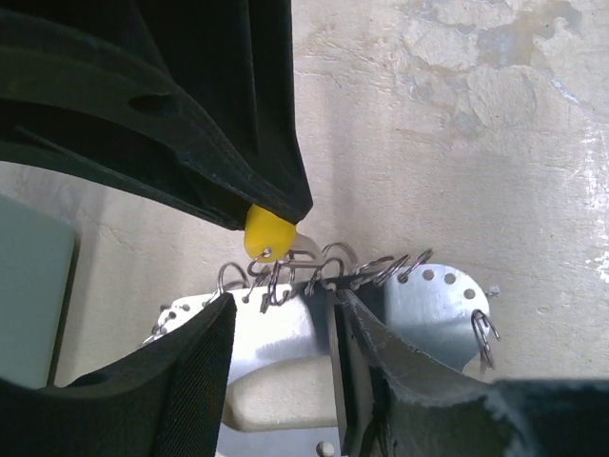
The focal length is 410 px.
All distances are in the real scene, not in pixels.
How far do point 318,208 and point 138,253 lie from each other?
0.374 feet

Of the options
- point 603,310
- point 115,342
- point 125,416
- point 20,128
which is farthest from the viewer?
point 115,342

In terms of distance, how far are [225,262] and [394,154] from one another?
106 millimetres

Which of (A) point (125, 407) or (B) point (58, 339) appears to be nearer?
(A) point (125, 407)

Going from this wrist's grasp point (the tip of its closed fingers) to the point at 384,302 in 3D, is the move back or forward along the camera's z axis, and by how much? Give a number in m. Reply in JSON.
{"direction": "forward", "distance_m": 0.036}

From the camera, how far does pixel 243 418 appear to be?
19.7 centimetres

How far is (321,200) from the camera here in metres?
0.213

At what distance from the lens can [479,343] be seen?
0.170 m

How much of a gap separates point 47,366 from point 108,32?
231 millimetres

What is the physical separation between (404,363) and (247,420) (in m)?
0.137

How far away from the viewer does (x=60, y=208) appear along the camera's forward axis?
27.7 centimetres

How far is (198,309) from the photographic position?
0.704 feet

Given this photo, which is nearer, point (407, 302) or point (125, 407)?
point (125, 407)

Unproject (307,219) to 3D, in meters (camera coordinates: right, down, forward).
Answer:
(0.002, -0.005, 0.213)

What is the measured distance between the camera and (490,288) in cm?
17.5

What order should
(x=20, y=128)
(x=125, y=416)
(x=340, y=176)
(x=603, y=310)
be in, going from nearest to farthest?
(x=125, y=416)
(x=20, y=128)
(x=603, y=310)
(x=340, y=176)

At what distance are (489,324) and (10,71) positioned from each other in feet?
0.577

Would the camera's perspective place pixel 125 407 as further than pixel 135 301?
No

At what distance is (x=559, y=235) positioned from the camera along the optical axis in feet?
0.563

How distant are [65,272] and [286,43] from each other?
0.679 feet

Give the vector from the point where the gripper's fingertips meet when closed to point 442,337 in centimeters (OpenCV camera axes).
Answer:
(6.6, 2.1, 2.6)

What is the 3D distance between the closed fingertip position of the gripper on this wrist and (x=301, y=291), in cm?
5.3

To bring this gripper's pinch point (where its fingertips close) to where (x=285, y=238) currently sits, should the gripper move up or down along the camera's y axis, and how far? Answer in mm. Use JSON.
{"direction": "up", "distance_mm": 22}

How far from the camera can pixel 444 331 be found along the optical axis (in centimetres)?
17.4

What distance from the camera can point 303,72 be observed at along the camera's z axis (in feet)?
0.783

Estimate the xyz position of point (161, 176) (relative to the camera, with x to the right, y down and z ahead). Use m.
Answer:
(-0.041, -0.015, 0.117)

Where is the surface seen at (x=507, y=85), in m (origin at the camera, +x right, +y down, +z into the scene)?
(0.099, -0.069, 0.196)
